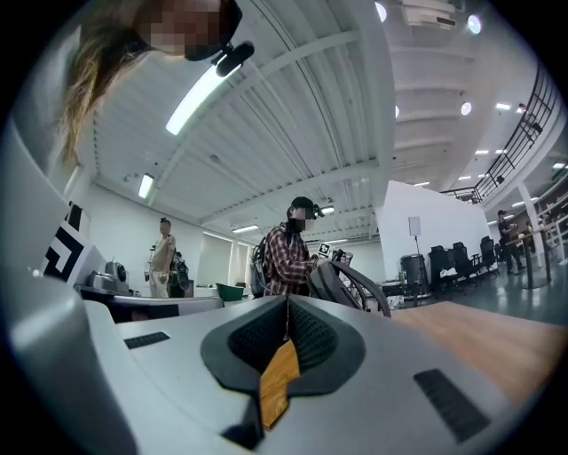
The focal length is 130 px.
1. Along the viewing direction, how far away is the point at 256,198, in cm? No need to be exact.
Approximately 328 centimeters.
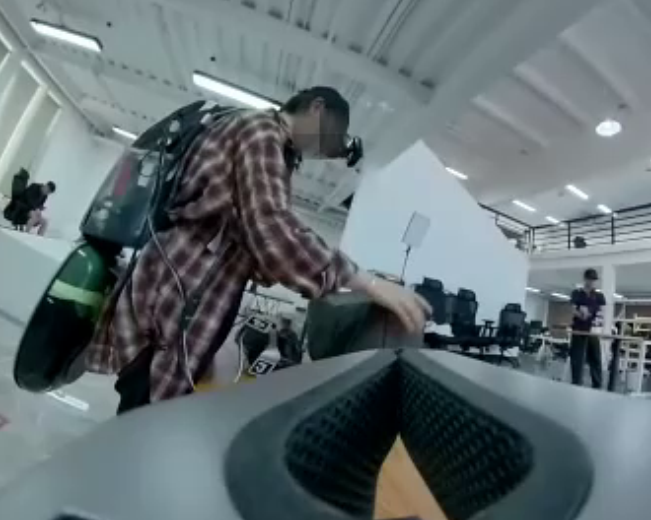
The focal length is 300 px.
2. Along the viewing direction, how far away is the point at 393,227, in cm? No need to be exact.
Approximately 409 centimeters.
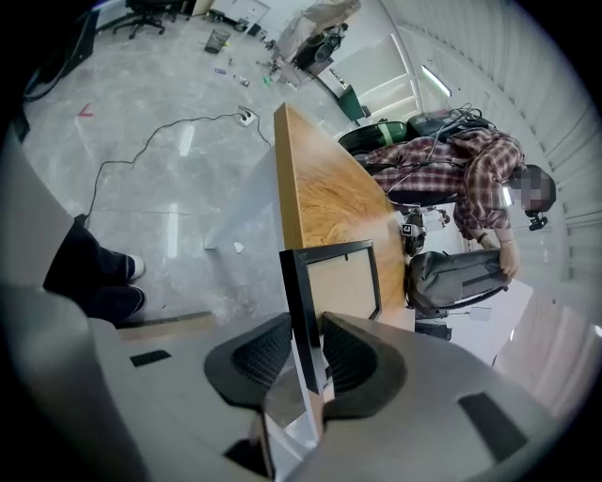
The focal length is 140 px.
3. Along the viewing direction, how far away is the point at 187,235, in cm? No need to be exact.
Approximately 61 centimeters.
